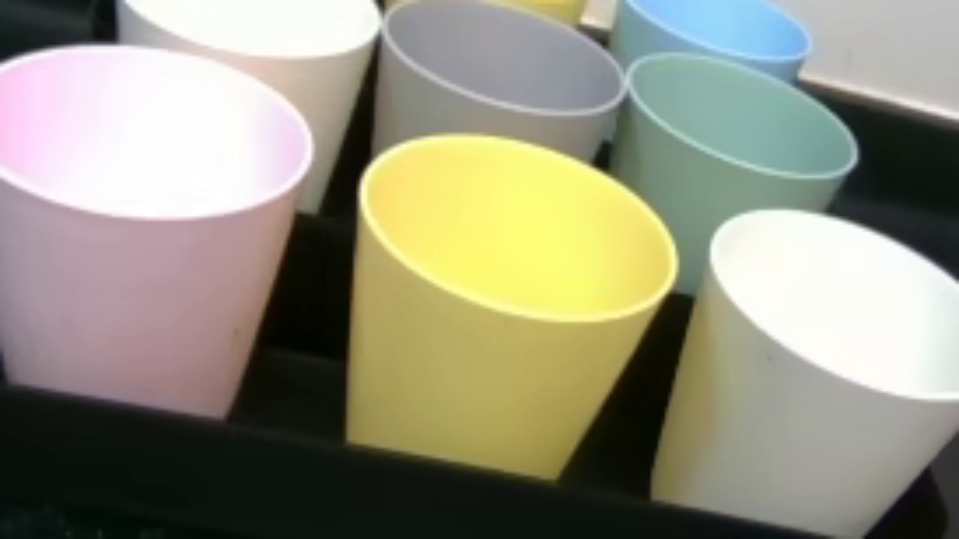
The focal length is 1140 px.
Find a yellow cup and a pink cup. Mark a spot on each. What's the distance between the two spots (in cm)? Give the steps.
Yellow cup: pixel (516, 253), depth ≈ 32.9 cm
Pink cup: pixel (134, 148), depth ≈ 30.4 cm
Gap across the image ≈ 10.6 cm
Depth gap = 32.9 − 30.4 = 2.5 cm
Distance = √(gap across the image² + depth gap²) = √(10.6² + 2.5²) = 10.9 cm
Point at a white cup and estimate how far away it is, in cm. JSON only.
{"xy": [827, 316], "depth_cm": 34.4}
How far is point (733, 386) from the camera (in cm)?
29.2
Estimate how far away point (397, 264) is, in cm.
26.2
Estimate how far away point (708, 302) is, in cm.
29.8
